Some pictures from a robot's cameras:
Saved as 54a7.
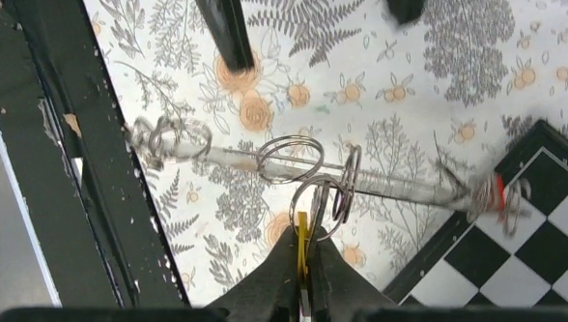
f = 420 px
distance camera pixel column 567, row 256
0.283 metres
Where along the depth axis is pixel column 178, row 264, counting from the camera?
0.373 metres
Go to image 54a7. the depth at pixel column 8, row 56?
0.403 metres
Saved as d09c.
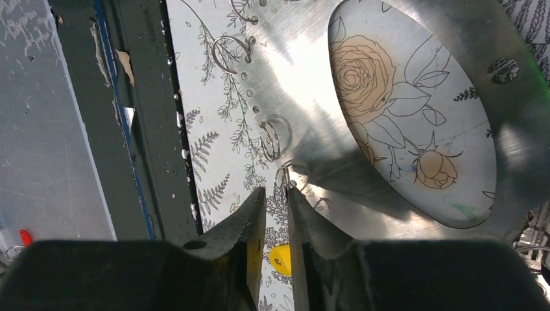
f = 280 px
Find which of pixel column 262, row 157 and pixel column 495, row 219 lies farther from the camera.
pixel column 262, row 157
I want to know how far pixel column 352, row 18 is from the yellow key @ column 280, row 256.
0.149 metres
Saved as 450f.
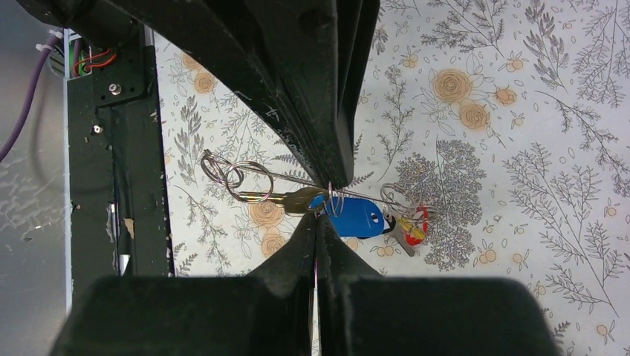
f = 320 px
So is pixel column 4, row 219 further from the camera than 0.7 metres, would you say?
no
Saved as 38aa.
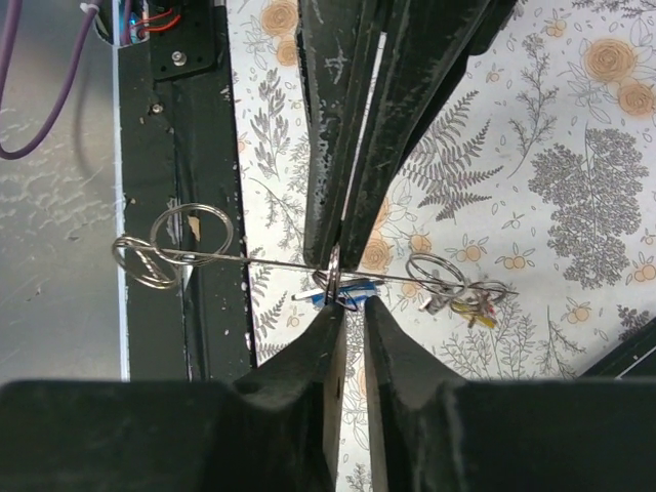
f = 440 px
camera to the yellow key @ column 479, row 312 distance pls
0.349 metres
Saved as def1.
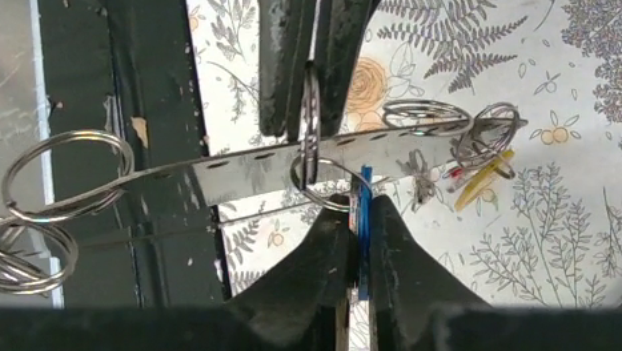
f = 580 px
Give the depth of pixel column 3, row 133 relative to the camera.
0.463 metres
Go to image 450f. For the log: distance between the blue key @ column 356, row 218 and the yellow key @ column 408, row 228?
0.176 metres
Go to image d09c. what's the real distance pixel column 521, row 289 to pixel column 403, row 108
0.108 metres
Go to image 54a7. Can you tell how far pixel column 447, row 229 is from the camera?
0.303 metres
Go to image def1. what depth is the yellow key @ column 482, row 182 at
0.355 metres
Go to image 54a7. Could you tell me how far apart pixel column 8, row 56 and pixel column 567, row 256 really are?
0.501 metres
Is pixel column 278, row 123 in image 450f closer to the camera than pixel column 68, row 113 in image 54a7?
yes
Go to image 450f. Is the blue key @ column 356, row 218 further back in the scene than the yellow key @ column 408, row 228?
no
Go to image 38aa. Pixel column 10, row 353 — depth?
0.453 metres
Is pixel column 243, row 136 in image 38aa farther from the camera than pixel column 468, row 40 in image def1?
yes
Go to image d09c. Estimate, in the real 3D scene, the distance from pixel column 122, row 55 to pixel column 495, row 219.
0.245 metres
